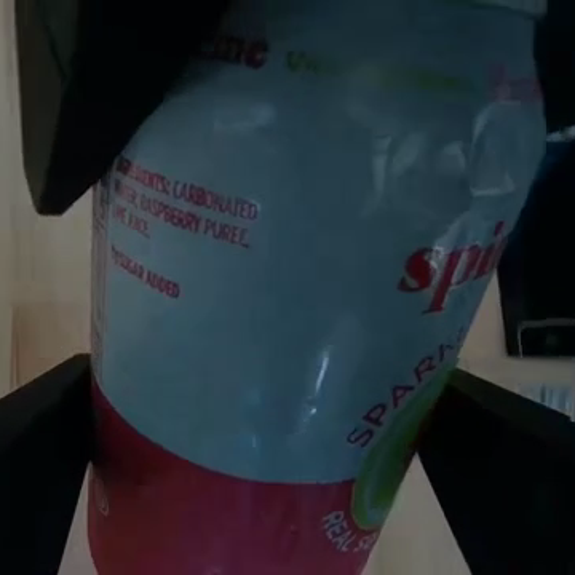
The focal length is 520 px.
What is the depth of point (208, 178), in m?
0.06
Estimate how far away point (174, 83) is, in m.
0.06
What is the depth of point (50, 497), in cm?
7.8
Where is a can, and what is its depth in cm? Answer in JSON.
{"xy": [312, 192], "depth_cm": 5.6}
